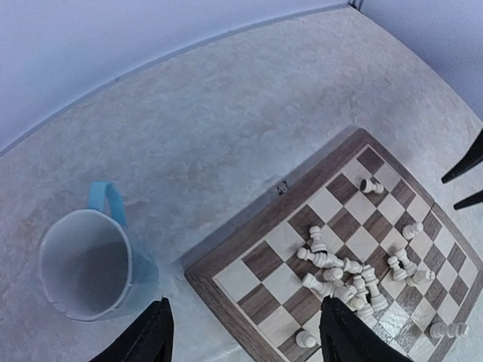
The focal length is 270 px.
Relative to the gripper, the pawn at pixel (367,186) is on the right.
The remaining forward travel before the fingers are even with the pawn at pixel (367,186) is 0.18 metres.
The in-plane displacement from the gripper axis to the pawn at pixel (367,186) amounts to 0.14 metres to the right and 0.04 metres down.
